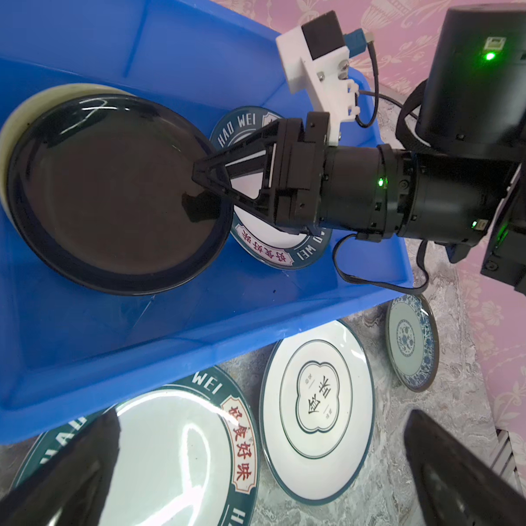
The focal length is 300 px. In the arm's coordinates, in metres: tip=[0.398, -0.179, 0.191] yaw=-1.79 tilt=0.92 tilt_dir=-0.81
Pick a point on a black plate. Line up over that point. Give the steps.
Black plate: pixel (113, 191)
Spot straight below the gripper: (127, 378)
Offset right in the picture ~ -0.029 m
Offset up in the picture ~ 0.128 m
Picture right, in the arm's axes = (cos(yaw), sin(yaw)) = (cos(-1.79), sin(-1.79)) = (-0.217, -0.976)
Picture up, in the arm's axes = (-sin(yaw), cos(yaw)) = (0.976, -0.217)
Move = offset right * picture right + offset up * picture up = -0.029 * (-0.217, -0.976) + 0.128 * (0.976, -0.217) = (0.131, 0.001) m
Target = tip + move = (0.398, -0.179) + (0.131, 0.001) = (0.529, -0.178) m
Distance to move = sqrt(0.131**2 + 0.001**2) = 0.131 m
Lined up before the move (within 0.02 m)? 0.131 >= 0.02, so no
